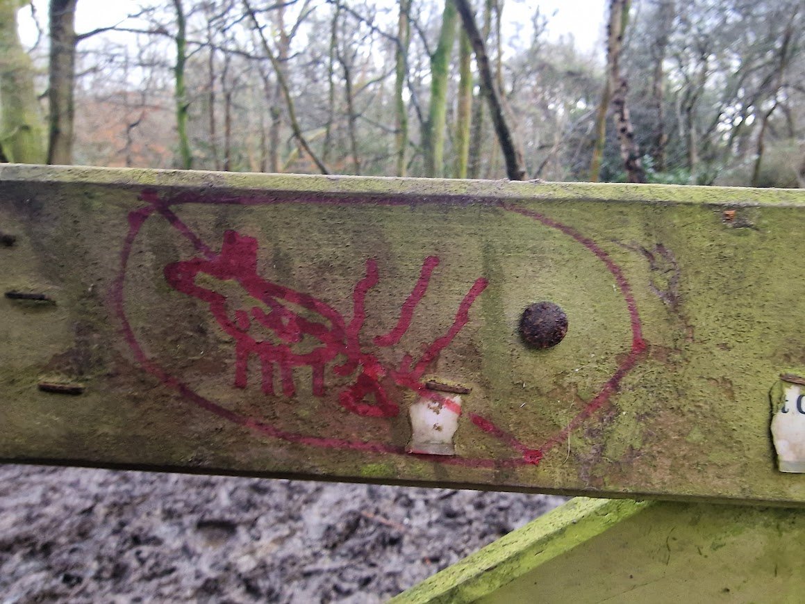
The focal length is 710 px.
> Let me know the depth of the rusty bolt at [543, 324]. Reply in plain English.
Somewhere near 23.3cm.
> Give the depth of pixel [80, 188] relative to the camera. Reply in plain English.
I'd say 23.4cm.
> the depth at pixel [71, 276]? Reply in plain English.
23.7cm, roughly.
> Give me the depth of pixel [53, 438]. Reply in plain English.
Estimated at 24.4cm.
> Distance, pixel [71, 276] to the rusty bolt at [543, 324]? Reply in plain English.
15.7cm
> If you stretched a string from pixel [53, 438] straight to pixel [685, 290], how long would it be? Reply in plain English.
I get 21.8cm.
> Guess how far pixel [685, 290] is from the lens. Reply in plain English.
The camera is 23.1cm from pixel [685, 290].
